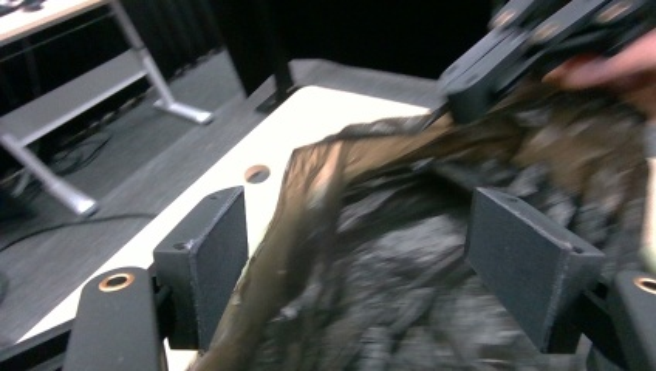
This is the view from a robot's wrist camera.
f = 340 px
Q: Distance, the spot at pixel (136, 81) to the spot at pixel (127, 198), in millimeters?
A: Around 1020 millimeters.
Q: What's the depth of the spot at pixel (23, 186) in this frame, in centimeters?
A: Close to 177.0 centimeters.
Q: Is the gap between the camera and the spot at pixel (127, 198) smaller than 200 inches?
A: Yes.
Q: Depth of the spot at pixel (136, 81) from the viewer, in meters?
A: Approximately 2.194 meters.
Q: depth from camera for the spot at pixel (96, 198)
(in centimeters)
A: Roughly 161.0 centimeters from the viewpoint.
